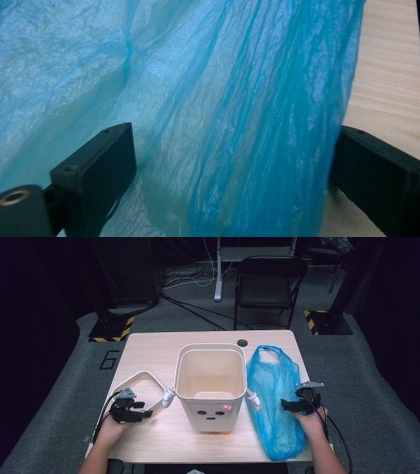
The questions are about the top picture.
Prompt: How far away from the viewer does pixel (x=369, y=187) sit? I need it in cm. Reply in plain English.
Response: I'd estimate 7.0 centimeters.

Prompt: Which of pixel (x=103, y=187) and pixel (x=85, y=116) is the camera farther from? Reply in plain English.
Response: Looks like pixel (x=85, y=116).

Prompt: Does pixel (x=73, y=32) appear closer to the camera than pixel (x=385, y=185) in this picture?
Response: No

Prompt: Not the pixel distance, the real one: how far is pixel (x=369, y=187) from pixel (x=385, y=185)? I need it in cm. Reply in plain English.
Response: It comes to 0.6 centimeters.

